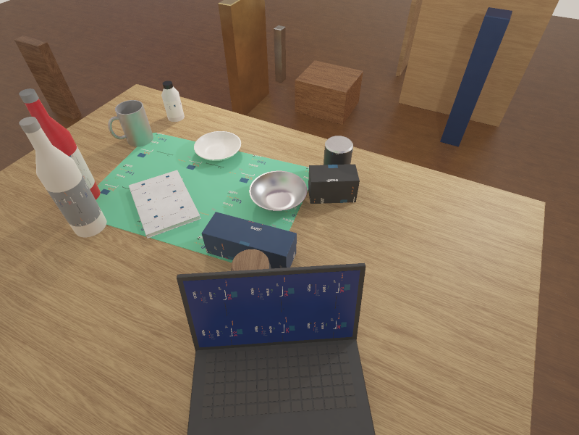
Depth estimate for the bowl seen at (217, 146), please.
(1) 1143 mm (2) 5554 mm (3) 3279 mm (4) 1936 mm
1
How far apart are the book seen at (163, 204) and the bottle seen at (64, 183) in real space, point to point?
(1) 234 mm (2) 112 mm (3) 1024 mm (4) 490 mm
1
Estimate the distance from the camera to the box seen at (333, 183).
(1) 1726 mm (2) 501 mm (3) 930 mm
3
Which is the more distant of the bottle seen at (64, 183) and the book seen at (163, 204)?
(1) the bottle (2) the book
2
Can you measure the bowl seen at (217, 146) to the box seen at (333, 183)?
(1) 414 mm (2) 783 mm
1
